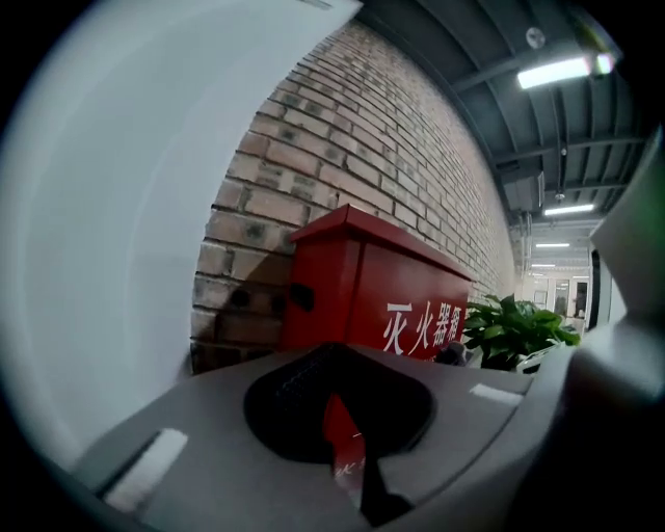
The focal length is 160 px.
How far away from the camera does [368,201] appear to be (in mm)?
385

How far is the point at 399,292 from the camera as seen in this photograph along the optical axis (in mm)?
150

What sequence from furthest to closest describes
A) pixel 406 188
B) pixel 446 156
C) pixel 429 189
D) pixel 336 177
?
pixel 446 156
pixel 429 189
pixel 406 188
pixel 336 177

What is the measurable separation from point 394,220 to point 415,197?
0.522 feet

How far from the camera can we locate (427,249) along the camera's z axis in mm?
157

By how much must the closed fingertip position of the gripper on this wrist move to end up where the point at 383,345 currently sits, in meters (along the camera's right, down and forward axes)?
(0.044, 0.026, 0.032)

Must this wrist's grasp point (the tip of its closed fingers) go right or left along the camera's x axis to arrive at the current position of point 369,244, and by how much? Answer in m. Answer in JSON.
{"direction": "right", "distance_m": 0.024}

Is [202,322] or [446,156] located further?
[446,156]

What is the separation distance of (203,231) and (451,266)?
399 millimetres

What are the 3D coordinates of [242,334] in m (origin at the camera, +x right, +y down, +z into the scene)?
(-0.166, 0.128, 0.256)

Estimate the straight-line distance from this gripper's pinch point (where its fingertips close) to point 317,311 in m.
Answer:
0.047

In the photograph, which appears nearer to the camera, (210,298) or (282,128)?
(210,298)

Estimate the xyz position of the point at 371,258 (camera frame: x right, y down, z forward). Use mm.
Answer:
(34, -7, 133)

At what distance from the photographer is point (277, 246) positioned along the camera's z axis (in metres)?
0.286

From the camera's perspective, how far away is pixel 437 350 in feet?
0.671

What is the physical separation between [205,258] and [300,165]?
0.263 meters

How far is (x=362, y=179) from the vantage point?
0.376 m

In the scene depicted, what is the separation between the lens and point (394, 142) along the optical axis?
44.4cm

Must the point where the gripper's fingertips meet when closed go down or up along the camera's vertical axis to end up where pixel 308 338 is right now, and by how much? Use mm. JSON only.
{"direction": "down", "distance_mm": 26}

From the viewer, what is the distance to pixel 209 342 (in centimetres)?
22.6

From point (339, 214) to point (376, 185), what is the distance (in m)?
0.359

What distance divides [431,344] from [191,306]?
1.284ft

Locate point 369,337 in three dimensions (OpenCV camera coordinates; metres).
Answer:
(0.034, 0.065, 0.133)

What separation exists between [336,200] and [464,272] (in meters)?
0.298

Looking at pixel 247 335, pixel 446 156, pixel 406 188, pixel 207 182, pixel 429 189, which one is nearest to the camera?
pixel 207 182

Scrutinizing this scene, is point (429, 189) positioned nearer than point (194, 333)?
No

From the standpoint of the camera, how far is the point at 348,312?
124 mm
